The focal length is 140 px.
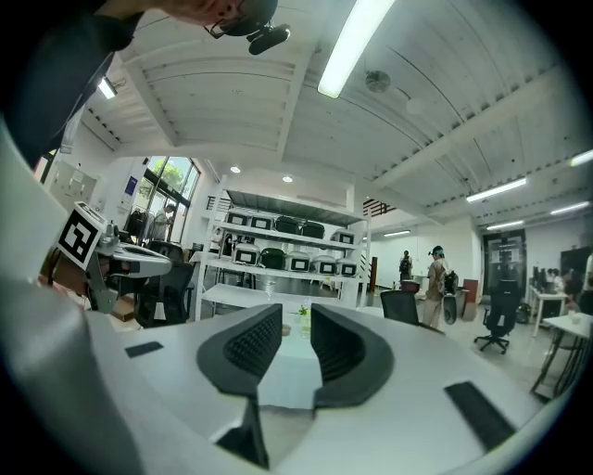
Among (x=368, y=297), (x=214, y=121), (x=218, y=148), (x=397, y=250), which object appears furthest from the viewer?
(x=397, y=250)

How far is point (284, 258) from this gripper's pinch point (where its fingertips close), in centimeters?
159.9

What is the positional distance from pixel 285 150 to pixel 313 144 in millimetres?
481

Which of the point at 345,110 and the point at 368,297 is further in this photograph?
the point at 368,297

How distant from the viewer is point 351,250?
210.7 centimetres

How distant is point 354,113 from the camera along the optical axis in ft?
4.061

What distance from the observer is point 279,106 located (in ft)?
4.224

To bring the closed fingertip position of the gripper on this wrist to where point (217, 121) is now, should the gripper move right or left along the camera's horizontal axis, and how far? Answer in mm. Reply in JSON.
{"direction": "left", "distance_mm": 1103}

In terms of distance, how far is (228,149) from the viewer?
1955 mm

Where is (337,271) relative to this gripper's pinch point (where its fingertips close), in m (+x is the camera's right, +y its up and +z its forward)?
(0.553, -0.429, 1.649)

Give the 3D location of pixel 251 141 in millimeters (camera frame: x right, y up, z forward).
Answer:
(-706, 1478, 1921)

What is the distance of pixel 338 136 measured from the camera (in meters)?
1.652

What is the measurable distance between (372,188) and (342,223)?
1086 mm

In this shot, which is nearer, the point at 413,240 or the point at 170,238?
the point at 413,240

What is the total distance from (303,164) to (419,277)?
4840 millimetres

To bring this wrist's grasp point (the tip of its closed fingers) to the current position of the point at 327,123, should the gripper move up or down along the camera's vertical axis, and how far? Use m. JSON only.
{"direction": "up", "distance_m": 1.454}

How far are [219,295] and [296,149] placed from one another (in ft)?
7.560

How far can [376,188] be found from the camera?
8.028ft

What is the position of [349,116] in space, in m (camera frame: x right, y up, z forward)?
(0.633, 1.394, 1.295)

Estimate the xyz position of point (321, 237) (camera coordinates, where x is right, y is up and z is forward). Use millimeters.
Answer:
(314, -30, 1737)

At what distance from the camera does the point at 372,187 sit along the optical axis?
8.172 feet

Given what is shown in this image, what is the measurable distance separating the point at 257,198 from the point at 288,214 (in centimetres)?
65.8

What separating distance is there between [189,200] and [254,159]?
19.010 ft

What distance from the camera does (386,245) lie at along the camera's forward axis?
500.9cm

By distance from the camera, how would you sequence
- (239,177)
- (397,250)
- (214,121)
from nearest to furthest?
(214,121) < (397,250) < (239,177)

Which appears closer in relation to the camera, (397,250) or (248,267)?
(248,267)

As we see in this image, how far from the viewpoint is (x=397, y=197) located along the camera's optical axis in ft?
8.704
